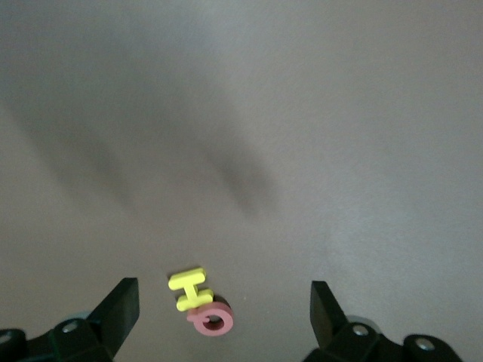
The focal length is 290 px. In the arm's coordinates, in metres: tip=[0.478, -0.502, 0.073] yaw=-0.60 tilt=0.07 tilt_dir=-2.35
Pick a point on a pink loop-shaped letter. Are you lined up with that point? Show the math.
Pink loop-shaped letter: at (198, 316)
Going straight down, the gripper lands at: (232, 244)
Offset right in the picture: about -0.028 m
Offset up in the picture: about -0.056 m
Picture right, in the arm's axes = (cos(yaw), sin(yaw)) = (cos(-0.60), sin(-0.60)) = (0.825, -0.565)
Picture up, in the arm's axes = (-sin(yaw), cos(yaw)) = (0.565, 0.825)
Move = offset right * picture right + offset up * picture up = -0.028 * (0.825, -0.565) + (-0.056) * (0.565, 0.825) = (-0.055, -0.030) m
Target = tip + move = (0.478, -0.502) + (-0.055, -0.030) = (0.423, -0.532) m
Length of the move = sqrt((-0.055)^2 + (-0.030)^2) = 0.063 m
Lined up (within 0.02 m)? 0.063 >= 0.02, so no
